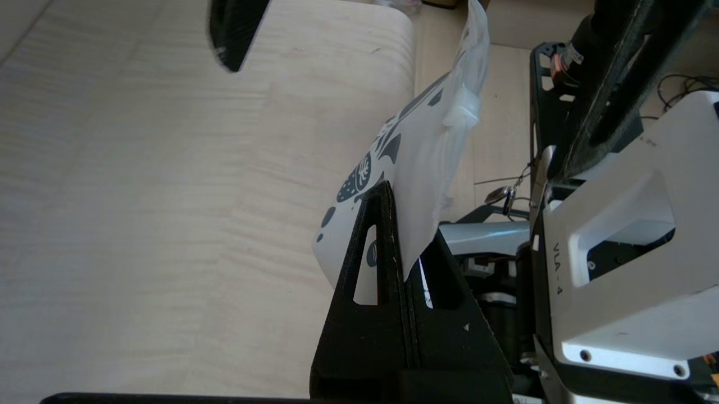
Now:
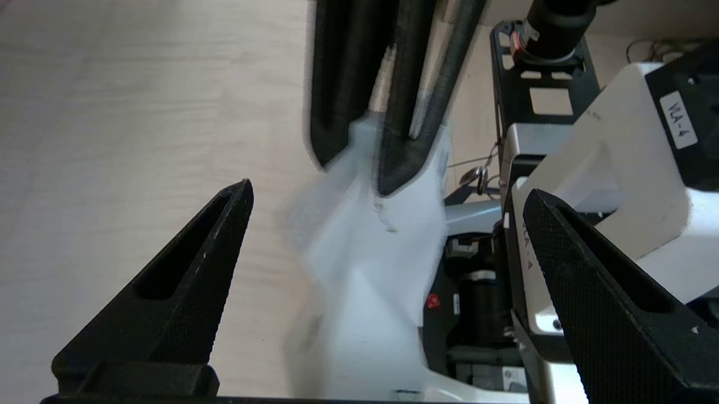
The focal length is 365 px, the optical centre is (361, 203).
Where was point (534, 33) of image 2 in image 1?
[578, 56]
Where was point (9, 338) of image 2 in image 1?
[41, 310]
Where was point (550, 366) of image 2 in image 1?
[576, 398]
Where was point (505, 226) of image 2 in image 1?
[534, 249]
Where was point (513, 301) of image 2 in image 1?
[536, 326]
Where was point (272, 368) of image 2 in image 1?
[303, 370]
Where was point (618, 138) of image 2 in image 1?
[676, 166]
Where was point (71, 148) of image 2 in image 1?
[116, 126]
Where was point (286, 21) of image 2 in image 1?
[337, 21]
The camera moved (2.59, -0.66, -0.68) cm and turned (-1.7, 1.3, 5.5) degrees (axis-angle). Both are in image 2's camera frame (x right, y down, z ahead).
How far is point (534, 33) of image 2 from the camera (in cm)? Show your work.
Same point in image 1: (578, 56)
Lens distortion: small
Corrected for the turn = (578, 56) rotated by (1.7, -1.3, -5.5) degrees = (554, 25)
Shift in x = 554 - 534 = 20 px
Pixels from centre = 554 - 361 = 193 px
Depth = (focal length · move right - pixels from centre · move ahead) / shift = (365 · 2.59 - 193 · (-0.68)) / 20 = (945.35 - (-131.24)) / 20 = 1076.59 / 20 = 53.8 cm
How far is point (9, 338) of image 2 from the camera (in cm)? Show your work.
Same point in image 1: (41, 310)
Lens distortion: small
Corrected for the turn = (41, 310) rotated by (1.7, -1.3, -5.5) degrees = (41, 331)
Shift in x = 41 - 9 = 32 px
Pixels from centre = 41 - 361 = -320 px
Depth = (focal length · move right - pixels from centre · move ahead) / shift = (365 · 2.59 - (-320) · (-0.68)) / 32 = (945.35 - 217.6) / 32 = 727.75 / 32 = 22.7 cm
